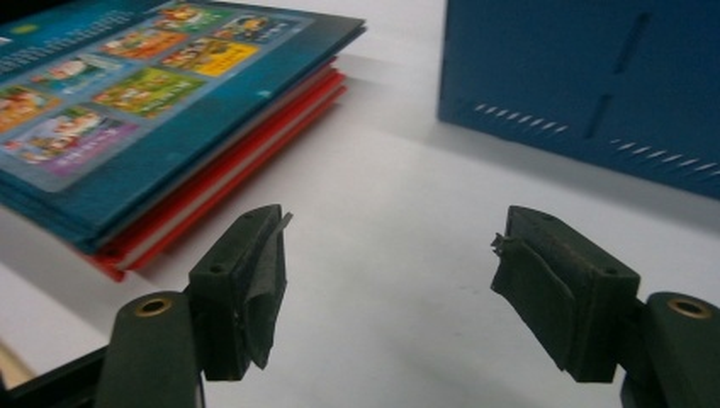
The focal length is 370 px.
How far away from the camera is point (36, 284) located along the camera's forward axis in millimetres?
173

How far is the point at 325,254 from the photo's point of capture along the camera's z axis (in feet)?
0.578

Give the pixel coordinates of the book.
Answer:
[102,102]

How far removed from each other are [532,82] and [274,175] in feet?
0.485

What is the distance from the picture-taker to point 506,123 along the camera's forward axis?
0.210m

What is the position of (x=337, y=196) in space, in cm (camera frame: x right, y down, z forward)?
(-1.2, -0.5, 20.2)

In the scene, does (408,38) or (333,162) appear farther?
(408,38)

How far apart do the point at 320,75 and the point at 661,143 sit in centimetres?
18.5

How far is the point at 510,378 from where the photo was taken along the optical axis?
135 millimetres

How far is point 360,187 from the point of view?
20.5 centimetres

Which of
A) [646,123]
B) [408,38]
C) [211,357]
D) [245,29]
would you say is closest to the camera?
[211,357]

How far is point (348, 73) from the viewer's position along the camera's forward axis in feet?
0.961

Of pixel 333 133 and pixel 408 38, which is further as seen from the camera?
pixel 408 38

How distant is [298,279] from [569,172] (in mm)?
158

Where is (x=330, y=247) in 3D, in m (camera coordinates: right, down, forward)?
(-0.014, 0.020, 0.179)

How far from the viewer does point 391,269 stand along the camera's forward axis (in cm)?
16.8

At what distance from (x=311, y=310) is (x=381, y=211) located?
0.063 meters

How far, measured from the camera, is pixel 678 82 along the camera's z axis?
0.507ft
